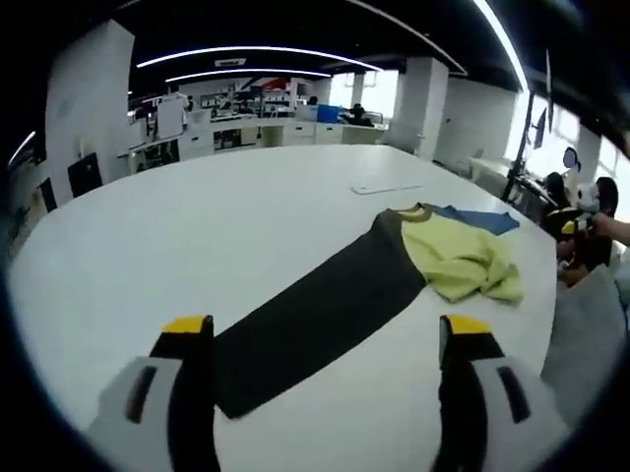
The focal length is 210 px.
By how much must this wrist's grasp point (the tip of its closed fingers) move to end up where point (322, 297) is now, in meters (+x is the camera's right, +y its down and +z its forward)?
(0.000, 0.033, 0.127)

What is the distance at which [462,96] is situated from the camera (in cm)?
339.6

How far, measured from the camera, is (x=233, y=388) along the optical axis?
0.141 metres

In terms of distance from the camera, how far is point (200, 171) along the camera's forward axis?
615 millimetres

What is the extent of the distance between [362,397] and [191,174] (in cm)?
75.6

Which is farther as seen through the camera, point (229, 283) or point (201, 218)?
point (201, 218)

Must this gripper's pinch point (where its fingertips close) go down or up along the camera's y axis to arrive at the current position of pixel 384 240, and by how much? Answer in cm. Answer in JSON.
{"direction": "up", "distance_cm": 3.3}

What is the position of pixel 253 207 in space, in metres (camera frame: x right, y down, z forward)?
(-0.153, -0.049, 0.427)

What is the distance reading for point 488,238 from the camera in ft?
1.191

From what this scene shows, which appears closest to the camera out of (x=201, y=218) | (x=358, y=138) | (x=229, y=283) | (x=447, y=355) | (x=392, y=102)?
(x=447, y=355)

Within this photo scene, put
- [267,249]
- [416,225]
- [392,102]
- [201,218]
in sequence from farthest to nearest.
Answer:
1. [392,102]
2. [416,225]
3. [201,218]
4. [267,249]

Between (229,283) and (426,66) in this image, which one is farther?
(426,66)

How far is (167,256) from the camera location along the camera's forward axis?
27.5cm

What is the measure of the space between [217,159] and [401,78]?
18.062 feet

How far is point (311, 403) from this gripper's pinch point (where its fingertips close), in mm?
111

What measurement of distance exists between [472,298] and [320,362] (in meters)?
0.251

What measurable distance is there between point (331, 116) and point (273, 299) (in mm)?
2693

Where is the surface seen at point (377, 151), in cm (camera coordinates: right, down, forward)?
(29.0, -43.1, 105.3)

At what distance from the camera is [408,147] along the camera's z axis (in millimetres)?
2625

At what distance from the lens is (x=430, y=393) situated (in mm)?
144

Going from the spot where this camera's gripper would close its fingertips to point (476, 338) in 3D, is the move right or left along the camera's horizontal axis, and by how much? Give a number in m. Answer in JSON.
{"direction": "right", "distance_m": 0.076}

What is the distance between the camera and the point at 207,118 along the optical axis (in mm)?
1633

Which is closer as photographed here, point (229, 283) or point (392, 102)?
point (229, 283)

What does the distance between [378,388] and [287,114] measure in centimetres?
586.0

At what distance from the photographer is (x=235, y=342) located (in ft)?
0.608

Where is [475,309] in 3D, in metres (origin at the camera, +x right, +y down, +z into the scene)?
(0.230, 0.119, 0.237)

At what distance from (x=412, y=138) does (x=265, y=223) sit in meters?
2.931
